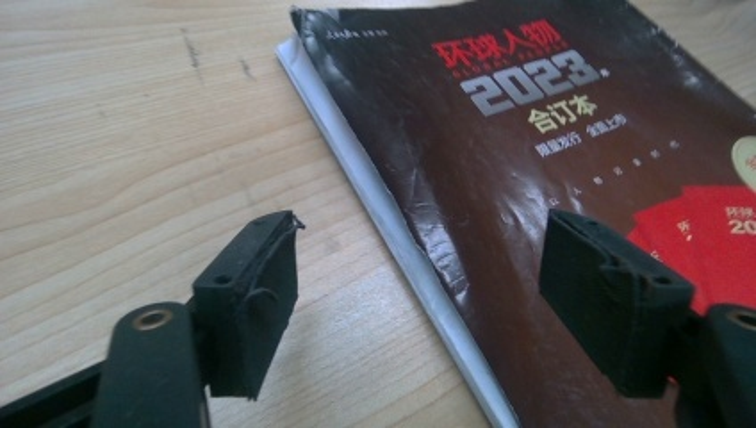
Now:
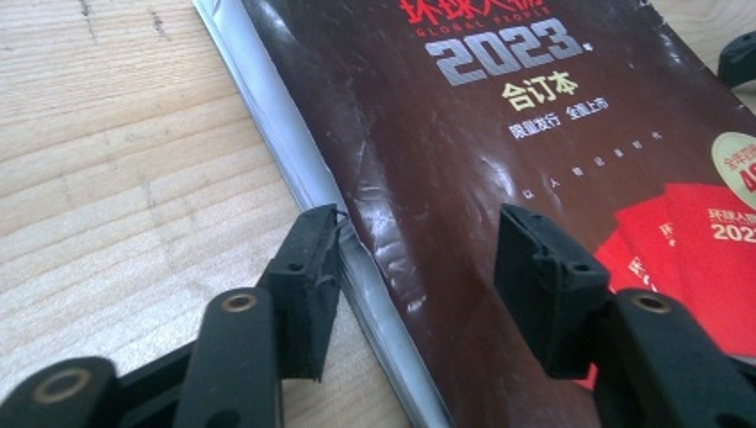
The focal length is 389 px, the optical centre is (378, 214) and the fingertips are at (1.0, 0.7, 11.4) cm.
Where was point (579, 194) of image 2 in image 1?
[599, 199]
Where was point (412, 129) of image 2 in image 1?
[453, 155]
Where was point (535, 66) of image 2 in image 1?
[557, 93]
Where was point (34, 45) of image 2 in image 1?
[163, 91]
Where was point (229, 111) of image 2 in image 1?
[303, 132]
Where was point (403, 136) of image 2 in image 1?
[446, 161]
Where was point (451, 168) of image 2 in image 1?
[487, 184]
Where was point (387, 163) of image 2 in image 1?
[434, 183]
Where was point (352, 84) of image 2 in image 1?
[403, 124]
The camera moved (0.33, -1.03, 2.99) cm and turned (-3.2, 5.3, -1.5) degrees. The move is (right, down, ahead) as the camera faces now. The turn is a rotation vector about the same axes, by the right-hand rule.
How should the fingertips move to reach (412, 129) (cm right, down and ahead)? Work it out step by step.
Same point in image 1: (453, 155)
Lens distortion: small
Corrected for the turn = (453, 155) rotated by (3.2, -5.3, 1.5) degrees = (419, 135)
Parallax in x = 419 - 412 = 7 px, too small to triangulate
Depth by eye ~ 12.7 cm
Right of the camera = (x - centre x) * depth / focal length = (412 - 378) * 12.7 / 389 = 1.1 cm
Down from the camera = (y - centre y) * depth / focal length = (129 - 214) * 12.7 / 389 = -2.8 cm
From the fingertips = (right, down, depth) - fingertips = (1.1, -2.8, 12.7) - (1.0, 0.7, 11.4) = (0.1, -3.5, 1.3) cm
Is that point where the fingertips would close? no
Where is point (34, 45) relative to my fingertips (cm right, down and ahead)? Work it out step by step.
Same point in image 1: (163, 91)
Lens distortion: small
Corrected for the turn = (163, 91) rotated by (3.2, -5.3, 1.5) degrees = (112, 52)
Parallax in x = 112 - 34 = 78 px
Pixels from centre = 112 - 378 = -266 px
Depth = (focal length * move right - pixels from centre * move ahead) / parallax = (389 * 0.33 - (-266) * 2.99) / 78 = (128.37 - (-795.34)) / 78 = 923.71 / 78 = 11.8 cm
Right of the camera = (x - centre x) * depth / focal length = (34 - 378) * 11.8 / 389 = -10.4 cm
Down from the camera = (y - centre y) * depth / focal length = (45 - 214) * 11.8 / 389 = -5.1 cm
From the fingertips = (right, down, depth) - fingertips = (-10.4, -5.1, 11.8) - (1.0, 0.7, 11.4) = (-11.4, -5.8, 0.4) cm
Is that point where the fingertips would close? no
